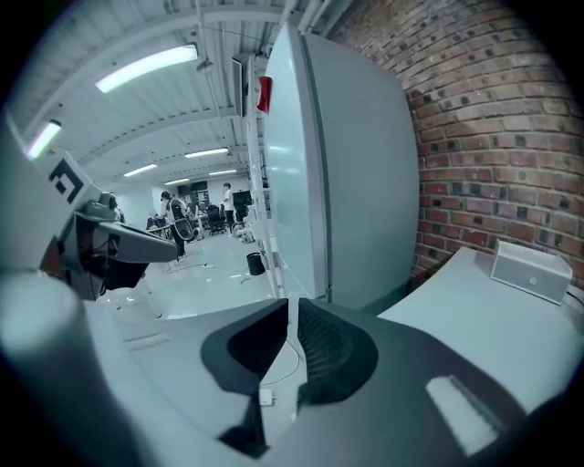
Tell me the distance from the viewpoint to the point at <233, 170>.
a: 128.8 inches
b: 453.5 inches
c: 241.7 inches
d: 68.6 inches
a: 128.8 inches
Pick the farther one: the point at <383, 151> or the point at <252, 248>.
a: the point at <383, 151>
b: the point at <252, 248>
b: the point at <252, 248>
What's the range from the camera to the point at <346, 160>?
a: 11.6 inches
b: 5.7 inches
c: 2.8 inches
a: 11.6 inches
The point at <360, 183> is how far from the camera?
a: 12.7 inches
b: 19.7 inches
a: 12.7 inches
